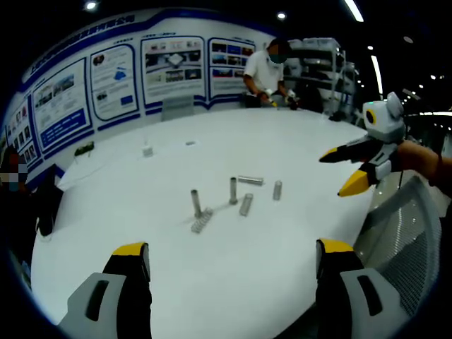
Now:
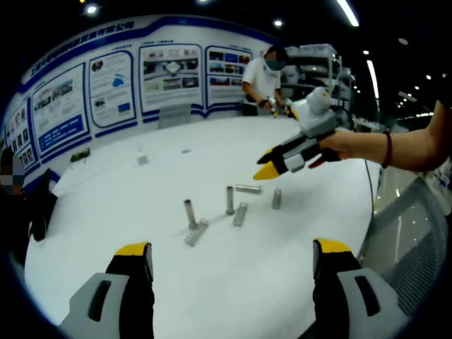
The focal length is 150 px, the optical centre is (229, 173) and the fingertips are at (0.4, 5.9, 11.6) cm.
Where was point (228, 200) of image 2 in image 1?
[231, 190]
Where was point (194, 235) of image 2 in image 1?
[200, 223]
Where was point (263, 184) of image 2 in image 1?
[264, 176]
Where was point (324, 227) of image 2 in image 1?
[323, 218]
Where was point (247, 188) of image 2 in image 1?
[250, 180]
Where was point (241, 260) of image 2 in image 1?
[245, 247]
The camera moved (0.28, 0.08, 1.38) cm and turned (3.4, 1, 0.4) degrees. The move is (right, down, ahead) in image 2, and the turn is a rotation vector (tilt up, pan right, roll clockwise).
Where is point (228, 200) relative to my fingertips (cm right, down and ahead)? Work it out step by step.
Same point in image 1: (231, 190)
Lens distortion: small
Corrected for the turn = (231, 190) rotated by (-3.4, -1, -0.4) degrees = (229, 199)
Shift in x = 229 − 228 = 1 px, too small to triangulate
Depth ≈ 25.8 cm
Right of the camera ≈ -0.2 cm
Down from the camera ≈ 4.9 cm
From the fingertips = (right, down, depth) − fingertips = (-0.2, 4.9, 25.8) − (0.4, 5.9, 11.6) = (-0.6, -1.0, 14.2) cm
Between the fingers? no
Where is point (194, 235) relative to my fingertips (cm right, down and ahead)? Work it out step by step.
Same point in image 1: (200, 223)
Lens distortion: small
Corrected for the turn = (200, 223) rotated by (-3.4, -1, -0.4) degrees = (197, 234)
Shift in x = 197 − 194 = 3 px, too small to triangulate
Depth ≈ 22.5 cm
Right of the camera ≈ -5.7 cm
Down from the camera ≈ 10.3 cm
From the fingertips = (right, down, depth) − fingertips = (-5.7, 10.3, 22.5) − (0.4, 5.9, 11.6) = (-6.1, 4.4, 10.9) cm
Between the fingers? no
